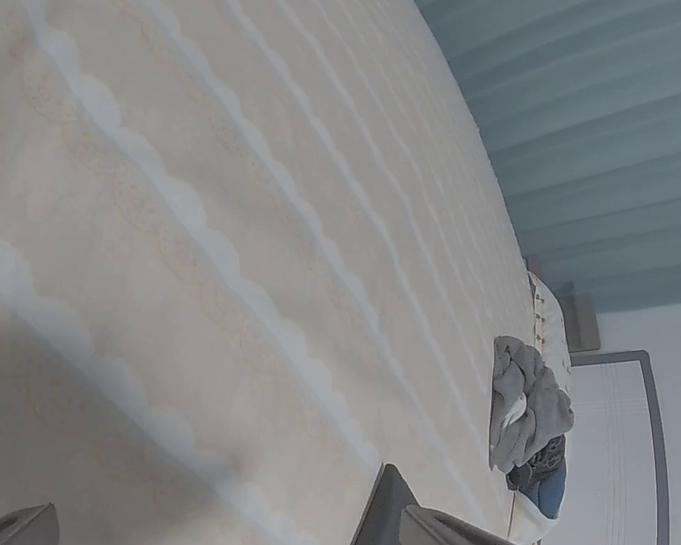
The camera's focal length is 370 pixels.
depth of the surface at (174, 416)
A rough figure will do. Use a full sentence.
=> The surface at (174, 416) lies at roughly 12 centimetres from the camera.
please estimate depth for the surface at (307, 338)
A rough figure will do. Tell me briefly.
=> The depth at the surface at (307, 338) is 21 centimetres.
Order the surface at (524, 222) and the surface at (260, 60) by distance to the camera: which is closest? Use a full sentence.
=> Between the surface at (524, 222) and the surface at (260, 60), the one that comes first in depth is the surface at (260, 60).
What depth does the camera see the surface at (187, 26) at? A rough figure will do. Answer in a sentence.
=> The camera's distance to the surface at (187, 26) comes out to 18 centimetres.
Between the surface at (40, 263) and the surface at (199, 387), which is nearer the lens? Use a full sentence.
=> Of the surface at (199, 387) and the surface at (40, 263), the camera is closer to the surface at (40, 263).
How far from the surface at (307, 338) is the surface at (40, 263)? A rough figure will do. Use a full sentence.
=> From the surface at (40, 263) to the surface at (307, 338) it is 14 centimetres.
